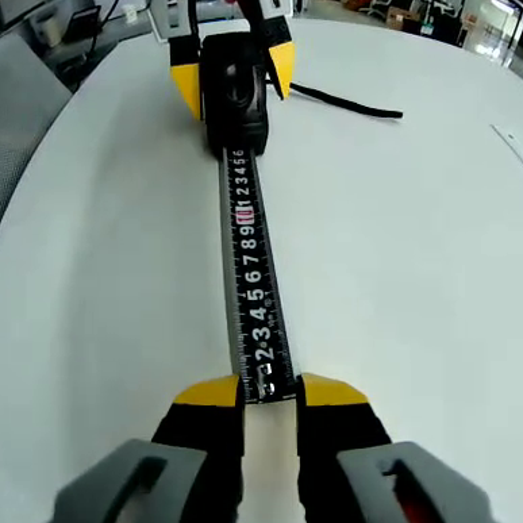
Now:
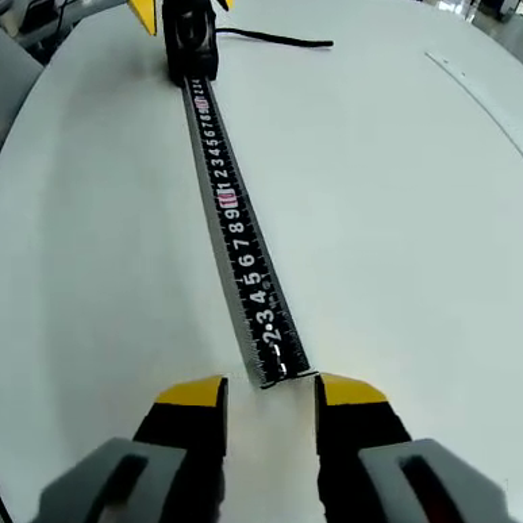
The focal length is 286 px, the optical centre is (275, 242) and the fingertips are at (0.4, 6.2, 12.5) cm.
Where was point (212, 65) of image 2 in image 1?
[261, 138]
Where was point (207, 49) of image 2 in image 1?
[255, 116]
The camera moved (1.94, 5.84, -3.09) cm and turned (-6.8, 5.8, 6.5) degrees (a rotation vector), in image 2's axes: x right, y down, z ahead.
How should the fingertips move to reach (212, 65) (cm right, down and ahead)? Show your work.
Match in image 1: (261, 138)
Lens distortion: too large to triangulate
Depth by eye ≈ 21.7 cm
Right of the camera ≈ -5.6 cm
Down from the camera ≈ -15.9 cm
Offset = (right, down, depth) − fingertips = (-5.6, -15.9, 21.7) − (0.4, 6.2, 12.5) = (-6.0, -22.1, 9.2) cm
If I closed now, would that point be between the fingertips? no
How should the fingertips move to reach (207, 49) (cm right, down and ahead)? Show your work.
Match in image 1: (255, 116)
Lens distortion: too large to triangulate
Depth by eye ≈ 20.4 cm
Right of the camera ≈ -5.9 cm
Down from the camera ≈ -16.9 cm
Offset = (right, down, depth) − fingertips = (-5.9, -16.9, 20.4) − (0.4, 6.2, 12.5) = (-6.3, -23.1, 7.9) cm
If I closed now, would that point be between the fingertips? no
